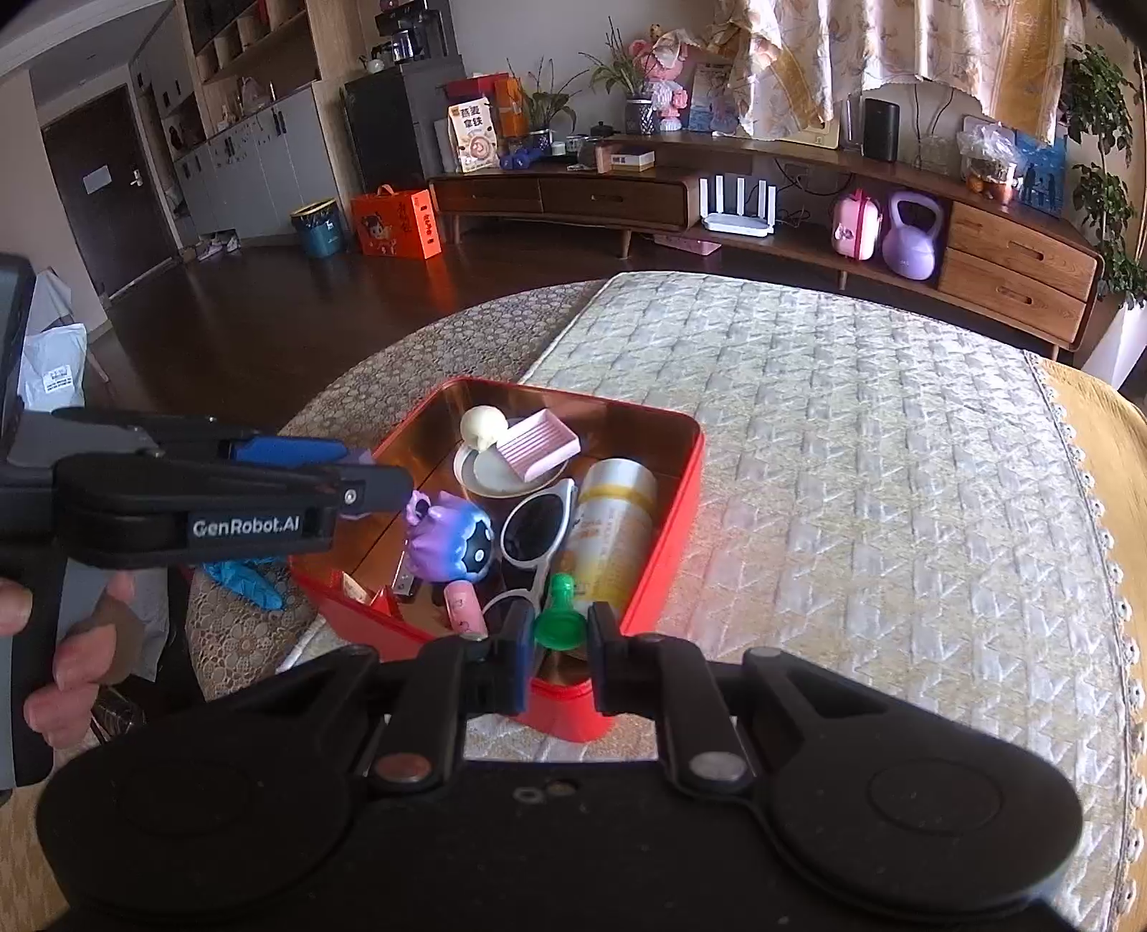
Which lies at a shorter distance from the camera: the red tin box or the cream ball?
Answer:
the red tin box
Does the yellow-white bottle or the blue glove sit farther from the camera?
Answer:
the blue glove
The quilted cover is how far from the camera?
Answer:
approximately 34.3 cm
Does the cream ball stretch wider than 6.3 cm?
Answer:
nope
